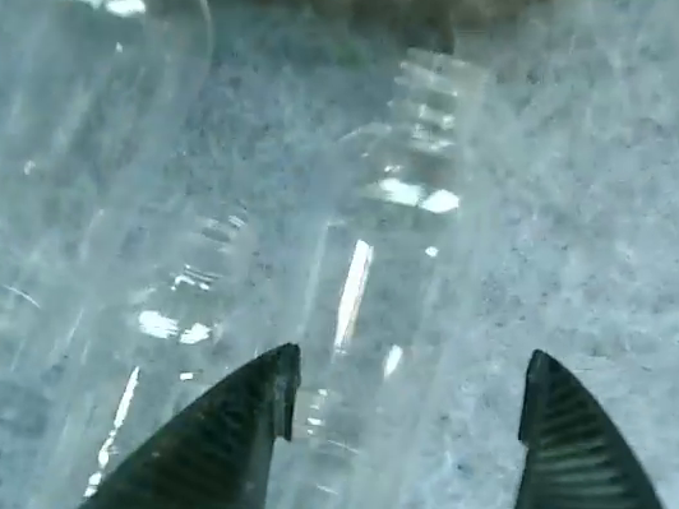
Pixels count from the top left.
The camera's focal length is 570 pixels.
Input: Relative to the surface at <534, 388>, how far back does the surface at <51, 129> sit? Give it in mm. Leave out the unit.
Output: 33
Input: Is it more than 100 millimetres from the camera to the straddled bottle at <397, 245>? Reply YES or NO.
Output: YES
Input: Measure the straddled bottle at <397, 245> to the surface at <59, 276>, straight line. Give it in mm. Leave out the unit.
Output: 89
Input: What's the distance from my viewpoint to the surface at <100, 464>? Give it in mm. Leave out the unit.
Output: 172
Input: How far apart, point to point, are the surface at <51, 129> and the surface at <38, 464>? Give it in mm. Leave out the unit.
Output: 100
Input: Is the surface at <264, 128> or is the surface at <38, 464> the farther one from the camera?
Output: surface at <38, 464>
